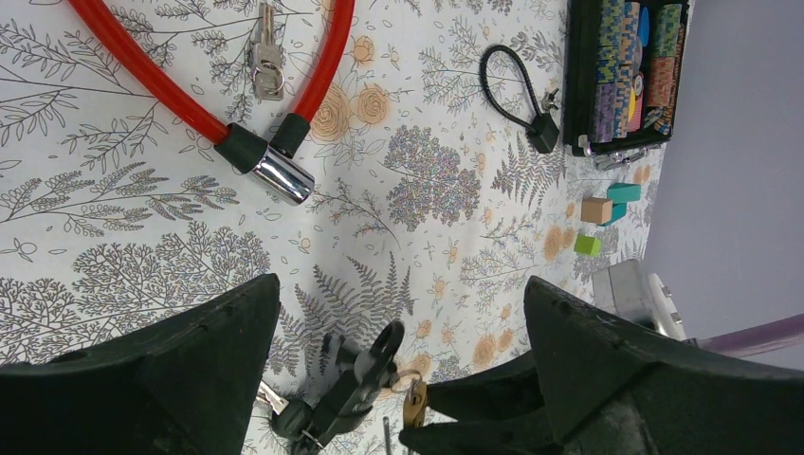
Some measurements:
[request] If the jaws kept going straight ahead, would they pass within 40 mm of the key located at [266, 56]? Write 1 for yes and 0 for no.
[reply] 0
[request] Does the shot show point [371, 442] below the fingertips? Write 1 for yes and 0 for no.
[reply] 1
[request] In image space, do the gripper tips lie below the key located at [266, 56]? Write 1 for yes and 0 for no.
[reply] 1
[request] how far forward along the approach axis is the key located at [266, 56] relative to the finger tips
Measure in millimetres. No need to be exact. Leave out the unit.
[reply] 157
